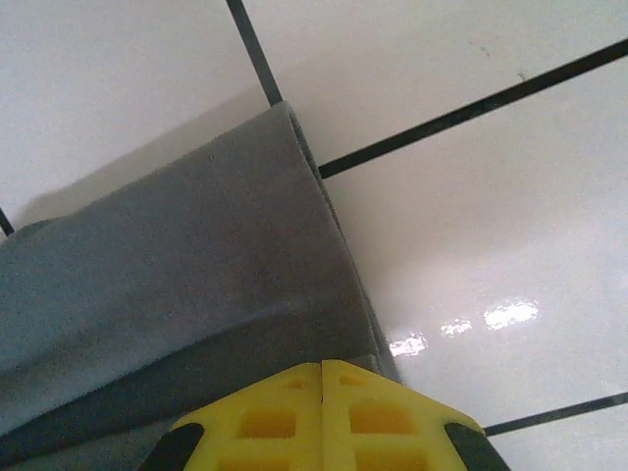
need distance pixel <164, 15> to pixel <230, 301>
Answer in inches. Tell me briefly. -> The distance from pixel <164, 15> to pixel <230, 301> is 3.4 inches.
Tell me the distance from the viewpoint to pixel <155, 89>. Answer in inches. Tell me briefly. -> The estimated depth of pixel <155, 89> from the camera is 4.4 inches.
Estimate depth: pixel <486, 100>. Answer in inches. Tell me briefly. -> From where the picture was taken, pixel <486, 100> is about 4.0 inches away.
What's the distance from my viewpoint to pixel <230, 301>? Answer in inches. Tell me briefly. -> The camera sees pixel <230, 301> at a depth of 4.9 inches.
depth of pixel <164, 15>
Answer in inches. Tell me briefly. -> Pixel <164, 15> is at a depth of 4.1 inches.
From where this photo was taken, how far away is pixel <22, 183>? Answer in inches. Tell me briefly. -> Pixel <22, 183> has a depth from the camera of 4.9 inches.
